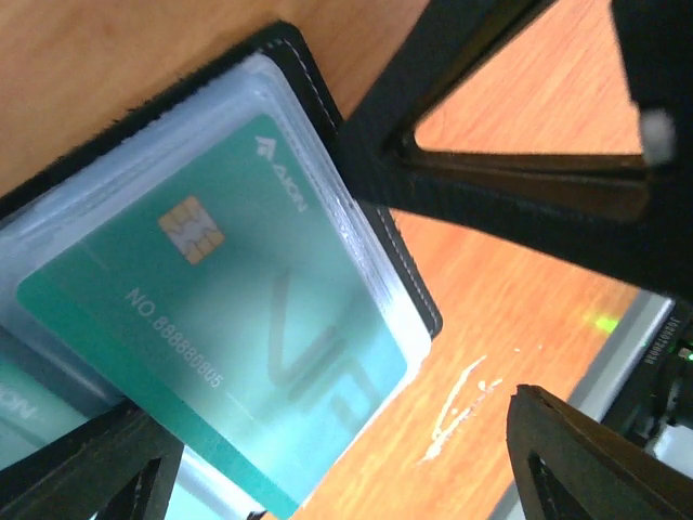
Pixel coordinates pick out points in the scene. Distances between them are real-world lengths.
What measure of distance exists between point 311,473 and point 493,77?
128 millimetres

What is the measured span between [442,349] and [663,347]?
0.185 metres

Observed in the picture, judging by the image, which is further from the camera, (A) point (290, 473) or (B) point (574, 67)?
(B) point (574, 67)

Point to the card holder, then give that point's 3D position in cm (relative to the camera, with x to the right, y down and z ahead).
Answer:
(314, 88), at (-0.7, -3.9, 9.8)

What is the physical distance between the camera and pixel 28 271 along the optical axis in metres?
0.069

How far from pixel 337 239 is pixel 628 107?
0.155 m

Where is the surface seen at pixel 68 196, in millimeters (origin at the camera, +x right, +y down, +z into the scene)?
(-47, -10, 72)

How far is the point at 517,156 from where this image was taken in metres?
0.086

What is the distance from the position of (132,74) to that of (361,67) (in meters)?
0.053

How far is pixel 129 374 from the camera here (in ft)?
0.260

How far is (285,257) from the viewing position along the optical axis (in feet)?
0.304

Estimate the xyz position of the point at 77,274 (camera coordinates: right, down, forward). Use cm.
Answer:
(-4.5, 0.3, 7.1)

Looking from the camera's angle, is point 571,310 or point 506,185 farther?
point 571,310

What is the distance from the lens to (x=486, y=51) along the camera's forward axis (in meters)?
0.074

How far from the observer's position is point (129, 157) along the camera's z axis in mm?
75

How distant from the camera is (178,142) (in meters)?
0.076

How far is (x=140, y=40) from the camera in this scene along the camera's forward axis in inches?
3.14

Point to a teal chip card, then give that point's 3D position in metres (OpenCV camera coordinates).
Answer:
(217, 313), at (-0.026, 0.012, 0.087)

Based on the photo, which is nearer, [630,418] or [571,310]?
[571,310]
